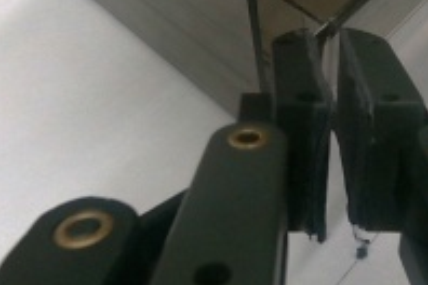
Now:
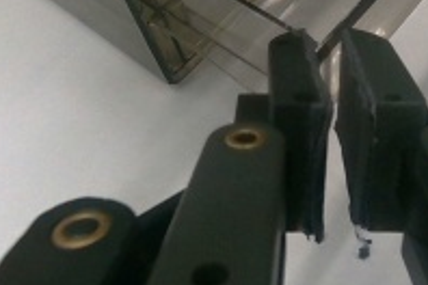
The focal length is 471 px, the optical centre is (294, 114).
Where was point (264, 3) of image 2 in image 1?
hidden
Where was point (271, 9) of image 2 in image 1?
hidden
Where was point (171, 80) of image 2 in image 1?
hidden
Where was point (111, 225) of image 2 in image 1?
on the gripper
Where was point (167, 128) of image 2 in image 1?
hidden
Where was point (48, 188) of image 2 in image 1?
hidden
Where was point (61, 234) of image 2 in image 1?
on the gripper
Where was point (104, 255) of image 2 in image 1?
on the gripper
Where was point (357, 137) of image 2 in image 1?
on the gripper
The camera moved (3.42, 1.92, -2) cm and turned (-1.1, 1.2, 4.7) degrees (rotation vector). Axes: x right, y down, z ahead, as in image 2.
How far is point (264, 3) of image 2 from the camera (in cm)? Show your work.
Same point in image 1: hidden, so can't triangulate
Estimated depth ~ 19.3 cm
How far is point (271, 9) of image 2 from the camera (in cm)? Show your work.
Same point in image 1: hidden, so can't triangulate
Estimated depth ~ 19.2 cm
